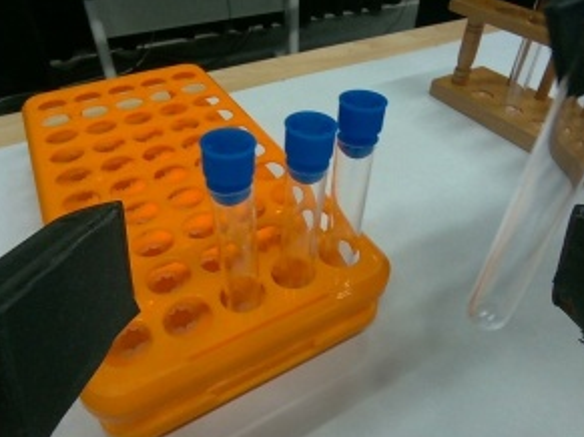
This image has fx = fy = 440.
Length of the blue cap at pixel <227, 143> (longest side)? 22 mm
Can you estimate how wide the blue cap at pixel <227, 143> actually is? 14 mm
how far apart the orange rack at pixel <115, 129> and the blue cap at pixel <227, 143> 164 mm
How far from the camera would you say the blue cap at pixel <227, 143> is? 127 mm
